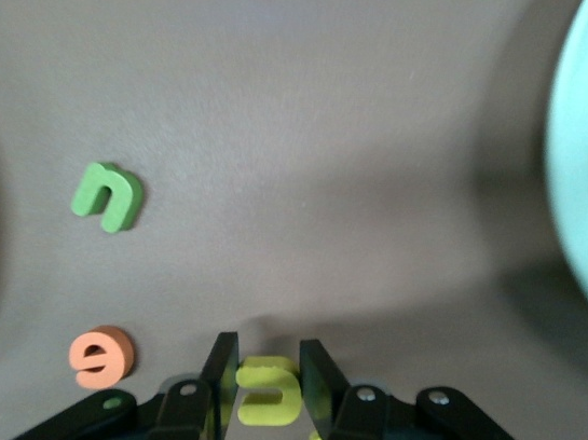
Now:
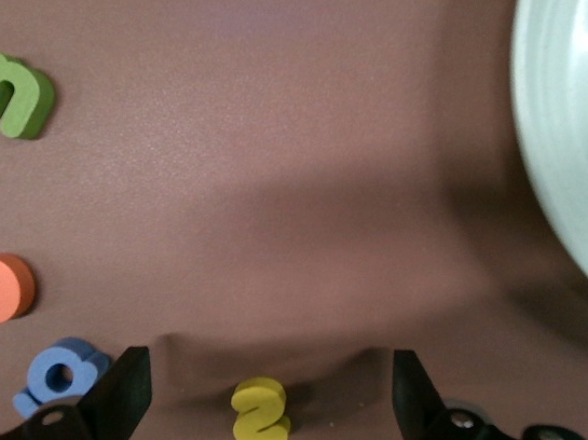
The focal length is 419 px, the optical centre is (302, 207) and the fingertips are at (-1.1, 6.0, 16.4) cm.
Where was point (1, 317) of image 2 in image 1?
[111, 380]
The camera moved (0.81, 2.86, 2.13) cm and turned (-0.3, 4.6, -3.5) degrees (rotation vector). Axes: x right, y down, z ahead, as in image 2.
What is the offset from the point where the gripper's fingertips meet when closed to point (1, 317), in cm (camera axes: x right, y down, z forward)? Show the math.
In image 1: (111, 380)
Lens distortion: small
Corrected for the turn = (111, 380) rotated by (0.3, -4.6, 3.5) degrees = (58, 371)
Shift in x = 58 - 1 = 57 px
Pixels from centre = 58 - 302 = -244 px
Depth = (focal length * move right - pixels from centre * move ahead) / shift = (419 * 0.81 - (-244) * 2.13) / 57 = (339.39 - (-519.72)) / 57 = 859.11 / 57 = 15.1 cm
Right of the camera ≈ -11.0 cm
Down from the camera ≈ 4.0 cm
From the fingertips = (right, down, depth) - fingertips = (-11.0, 4.0, 15.1) - (-1.1, 6.0, 16.4) = (-9.9, -2.0, -1.3) cm
Is that point where the fingertips would close? no
